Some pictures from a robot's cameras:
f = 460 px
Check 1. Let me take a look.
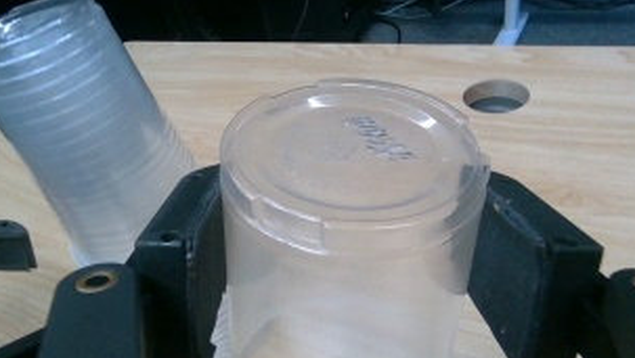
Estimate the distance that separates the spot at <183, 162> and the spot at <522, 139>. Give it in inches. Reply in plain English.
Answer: The Euclidean distance from the spot at <183, 162> to the spot at <522, 139> measures 9.7 inches.
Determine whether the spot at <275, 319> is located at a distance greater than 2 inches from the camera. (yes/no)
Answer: yes
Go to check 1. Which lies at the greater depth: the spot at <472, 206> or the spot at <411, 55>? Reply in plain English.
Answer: As for the spot at <472, 206> and the spot at <411, 55>, the farther away is the spot at <411, 55>.
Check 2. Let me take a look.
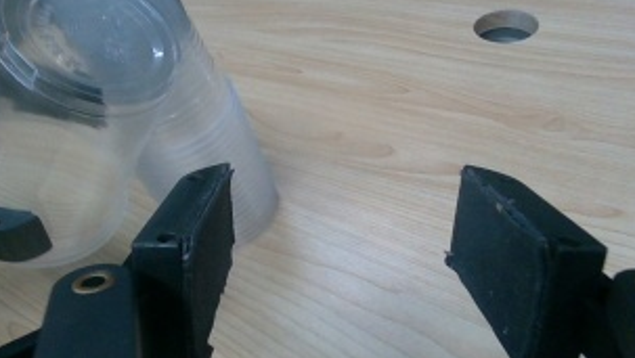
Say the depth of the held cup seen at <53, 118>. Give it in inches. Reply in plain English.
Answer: The distance between the lens and the held cup seen at <53, 118> is 4.6 inches.
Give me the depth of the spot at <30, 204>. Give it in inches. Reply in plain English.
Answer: The camera is separated from the spot at <30, 204> by 5.7 inches.
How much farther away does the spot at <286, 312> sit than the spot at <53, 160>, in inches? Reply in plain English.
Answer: From the camera, the spot at <286, 312> is more distant than the spot at <53, 160> by 4.7 inches.
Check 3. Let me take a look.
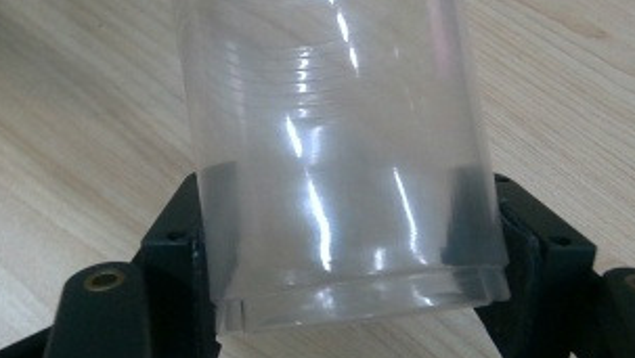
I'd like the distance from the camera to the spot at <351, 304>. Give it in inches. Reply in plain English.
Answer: The depth of the spot at <351, 304> is 2.6 inches.
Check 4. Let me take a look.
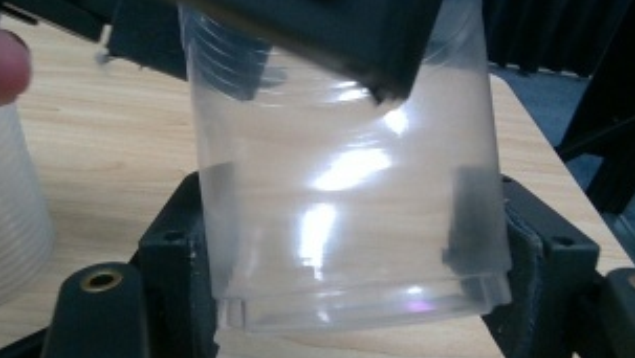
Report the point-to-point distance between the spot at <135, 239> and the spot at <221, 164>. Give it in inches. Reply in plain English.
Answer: The spot at <135, 239> and the spot at <221, 164> are 7.4 inches apart.
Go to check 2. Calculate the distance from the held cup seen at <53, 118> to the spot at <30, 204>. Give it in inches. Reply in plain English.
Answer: The Euclidean distance from the held cup seen at <53, 118> to the spot at <30, 204> measures 1.8 inches.
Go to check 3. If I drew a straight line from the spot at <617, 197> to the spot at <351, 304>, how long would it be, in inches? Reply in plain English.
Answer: The vector from the spot at <617, 197> to the spot at <351, 304> has a length of 6.9 inches.
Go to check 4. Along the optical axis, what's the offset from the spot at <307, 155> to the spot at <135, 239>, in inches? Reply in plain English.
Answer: The camera's distance to the spot at <135, 239> is greater than its distance to the spot at <307, 155> by 6.6 inches.
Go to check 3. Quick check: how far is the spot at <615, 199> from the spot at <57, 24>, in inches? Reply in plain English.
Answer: The distance from the spot at <615, 199> to the spot at <57, 24> is 9.4 inches.
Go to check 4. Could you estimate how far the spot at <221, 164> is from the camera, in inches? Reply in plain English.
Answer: The camera sees the spot at <221, 164> at a depth of 2.8 inches.
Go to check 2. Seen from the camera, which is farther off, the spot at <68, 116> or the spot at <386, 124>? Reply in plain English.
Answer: Looking at the spot at <68, 116> and the spot at <386, 124>, the one further back is the spot at <386, 124>.
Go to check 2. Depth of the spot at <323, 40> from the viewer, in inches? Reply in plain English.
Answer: The distance from the camera to the spot at <323, 40> comes out to 16.7 inches.
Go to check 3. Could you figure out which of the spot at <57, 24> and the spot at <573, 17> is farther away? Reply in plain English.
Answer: Between the spot at <573, 17> and the spot at <57, 24>, the one that lies farther from the camera is the spot at <573, 17>.
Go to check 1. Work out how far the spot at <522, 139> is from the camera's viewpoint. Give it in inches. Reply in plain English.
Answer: The distance from the camera to the spot at <522, 139> comes out to 12.9 inches.
